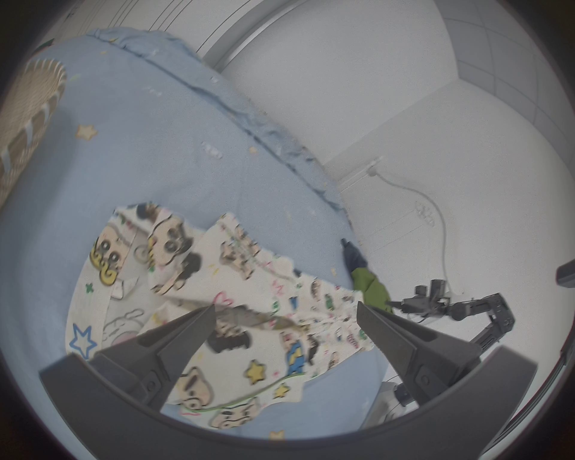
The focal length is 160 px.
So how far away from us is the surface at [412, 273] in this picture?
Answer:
84.5 cm.
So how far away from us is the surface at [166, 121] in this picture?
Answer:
21.0 cm.
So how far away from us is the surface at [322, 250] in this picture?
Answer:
48.4 cm.
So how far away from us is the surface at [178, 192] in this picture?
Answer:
18.1 cm.
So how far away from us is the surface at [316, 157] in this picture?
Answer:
180.2 cm.
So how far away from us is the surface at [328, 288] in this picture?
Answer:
37.2 cm.
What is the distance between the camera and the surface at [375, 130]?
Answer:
148.0 cm.
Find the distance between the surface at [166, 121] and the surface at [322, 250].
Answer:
51.6 cm.
